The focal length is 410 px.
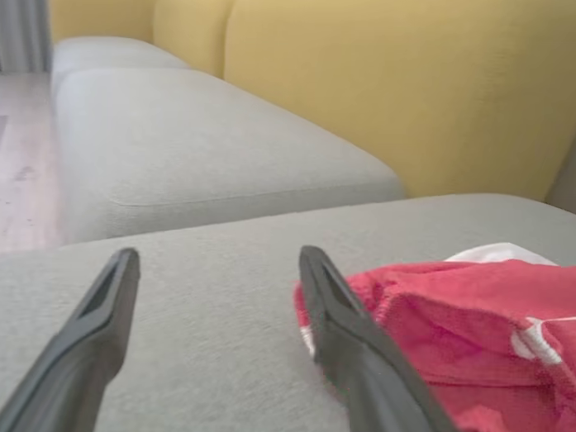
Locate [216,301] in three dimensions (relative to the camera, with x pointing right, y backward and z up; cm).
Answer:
(-5.3, -29.3, -6.3)

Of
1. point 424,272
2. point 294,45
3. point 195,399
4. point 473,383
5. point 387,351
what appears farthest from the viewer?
point 294,45

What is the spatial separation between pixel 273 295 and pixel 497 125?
0.585 metres

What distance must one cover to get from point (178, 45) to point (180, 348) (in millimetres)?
2024

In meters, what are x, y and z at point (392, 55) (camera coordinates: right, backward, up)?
(0.198, -0.835, 0.311)

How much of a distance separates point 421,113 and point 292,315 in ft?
1.989

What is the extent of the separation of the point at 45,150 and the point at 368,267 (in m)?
1.581

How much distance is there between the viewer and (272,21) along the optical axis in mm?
1226

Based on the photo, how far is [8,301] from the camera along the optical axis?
10.14 inches

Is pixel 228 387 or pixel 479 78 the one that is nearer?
pixel 228 387

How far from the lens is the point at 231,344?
0.840ft

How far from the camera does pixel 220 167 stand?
62.0cm

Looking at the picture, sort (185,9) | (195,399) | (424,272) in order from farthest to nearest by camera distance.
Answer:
(185,9) > (424,272) > (195,399)

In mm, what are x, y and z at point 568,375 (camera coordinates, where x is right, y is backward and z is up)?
(131, -207, -75)

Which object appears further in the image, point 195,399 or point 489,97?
point 489,97

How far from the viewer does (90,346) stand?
6.9 centimetres

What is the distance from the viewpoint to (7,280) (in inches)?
11.08

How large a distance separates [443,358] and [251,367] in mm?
111

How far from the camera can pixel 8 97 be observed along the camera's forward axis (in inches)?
84.98

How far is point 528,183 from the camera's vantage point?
0.840 m

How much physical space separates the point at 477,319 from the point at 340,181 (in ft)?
1.545

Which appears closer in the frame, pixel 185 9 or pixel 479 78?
pixel 479 78

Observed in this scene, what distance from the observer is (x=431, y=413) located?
6.6 cm
